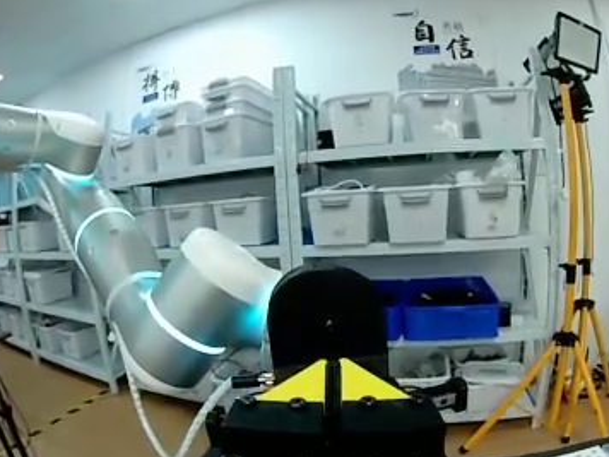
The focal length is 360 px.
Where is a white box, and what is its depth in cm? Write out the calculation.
Pixel: (418, 211)
Edge pixels: (387, 213), (447, 213)
Apparent span = 447 - 387 = 60 px
Physical span ≈ 24.1 cm
Depth = focal length × physical span / apparent span = 360 × 24.1 / 60 = 144.6 cm
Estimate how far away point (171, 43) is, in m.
2.284
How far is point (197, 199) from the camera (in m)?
2.184
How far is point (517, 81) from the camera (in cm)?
181.9
